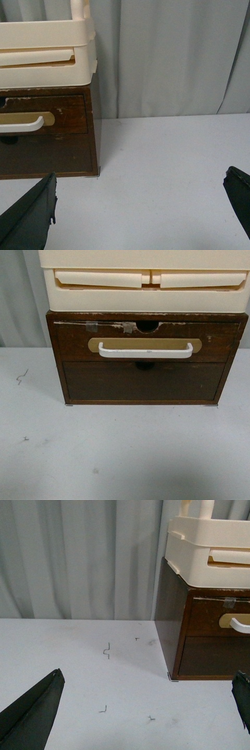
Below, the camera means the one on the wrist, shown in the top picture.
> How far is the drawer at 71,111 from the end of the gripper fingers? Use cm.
Approximately 29.8 cm
